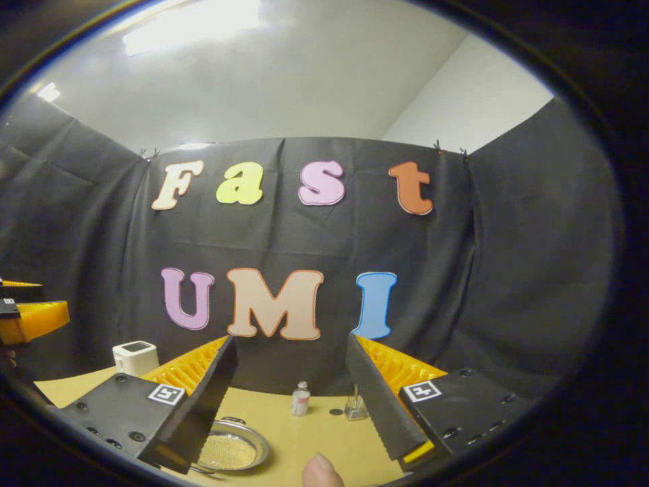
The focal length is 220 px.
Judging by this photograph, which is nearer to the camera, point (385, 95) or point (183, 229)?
point (183, 229)

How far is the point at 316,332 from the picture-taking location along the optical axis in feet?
2.588

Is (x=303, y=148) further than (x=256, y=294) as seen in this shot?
Yes

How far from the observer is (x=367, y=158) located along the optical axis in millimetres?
1031

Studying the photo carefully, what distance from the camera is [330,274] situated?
84.6 centimetres

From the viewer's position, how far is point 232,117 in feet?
6.578

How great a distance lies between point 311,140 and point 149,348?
1.467 metres

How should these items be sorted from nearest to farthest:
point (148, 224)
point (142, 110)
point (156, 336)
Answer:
point (156, 336)
point (148, 224)
point (142, 110)

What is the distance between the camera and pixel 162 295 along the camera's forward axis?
2.556 ft

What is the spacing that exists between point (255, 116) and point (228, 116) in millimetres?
336

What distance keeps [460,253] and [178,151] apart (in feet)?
5.919

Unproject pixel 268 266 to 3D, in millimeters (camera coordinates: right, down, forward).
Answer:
(-227, 104, 853)

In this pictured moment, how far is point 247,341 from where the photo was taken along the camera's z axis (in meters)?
0.769

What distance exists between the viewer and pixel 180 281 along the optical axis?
804 mm

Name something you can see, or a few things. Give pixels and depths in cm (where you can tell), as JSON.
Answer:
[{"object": "pot", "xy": [232, 448]}, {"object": "white box", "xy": [135, 356], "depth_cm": 50.2}, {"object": "small bottle", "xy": [299, 399], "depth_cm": 57.1}, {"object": "glass", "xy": [355, 406]}]

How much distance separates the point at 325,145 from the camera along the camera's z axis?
1075 mm

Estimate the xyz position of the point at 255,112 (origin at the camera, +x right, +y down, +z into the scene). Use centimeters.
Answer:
(-72.8, -173.8, 200.1)

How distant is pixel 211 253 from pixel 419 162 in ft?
3.804
